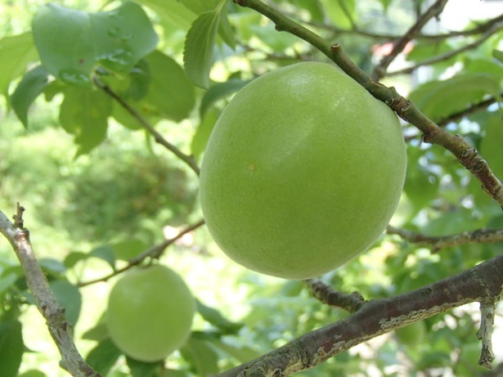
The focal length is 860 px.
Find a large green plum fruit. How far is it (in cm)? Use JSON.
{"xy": [302, 172], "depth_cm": 15.9}
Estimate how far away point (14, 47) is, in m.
0.229
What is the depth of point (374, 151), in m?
0.163
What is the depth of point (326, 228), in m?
0.163
